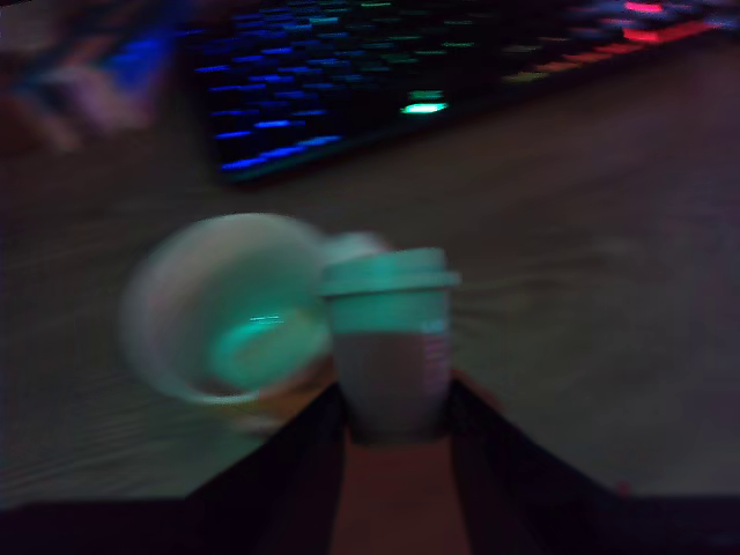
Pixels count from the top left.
1. Along the viewing direction, how far away is the point at column 579, row 459? Roughly is fine.
approximately 24 centimeters
2. What is the distance between the camera and the point at column 303, row 112? Roughly is fine.
approximately 33 centimeters
3. How far apart are the point at column 579, row 459 and the point at column 78, row 135 in real space, point to point? Roughly is fine.
approximately 37 centimeters
4. Depth to the point at column 78, row 135, please. Roughly is fine.
approximately 36 centimeters
